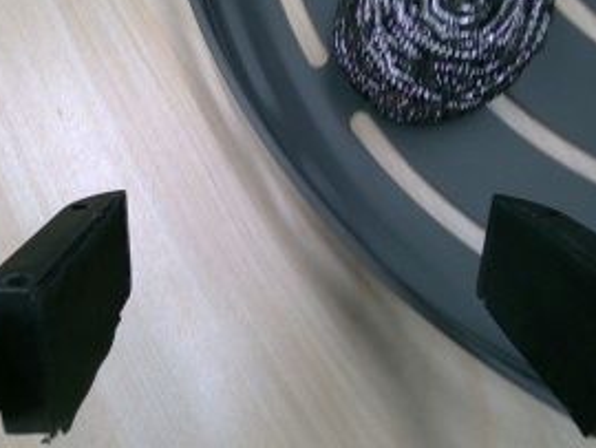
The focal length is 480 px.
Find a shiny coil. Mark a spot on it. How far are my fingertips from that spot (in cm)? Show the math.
Where the fingertips would meet: pixel (295, 210), depth ~ 11.2 cm
Shiny coil: pixel (444, 18), depth ~ 12.9 cm
Forward = object depth - fingertip depth = 12.9 - 11.2 = 1.7 cm
Right of the fingertips ~ 4.2 cm
Down from the fingertips ~ -5.1 cm
Total distance = sqrt(forward**2 + right**2 + down**2) = sqrt(1.7**2 + 4.2**2 + (-5.1)**2) = 6.8 cm
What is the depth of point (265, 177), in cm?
17.1
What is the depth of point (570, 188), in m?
0.159
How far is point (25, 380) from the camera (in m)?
0.066
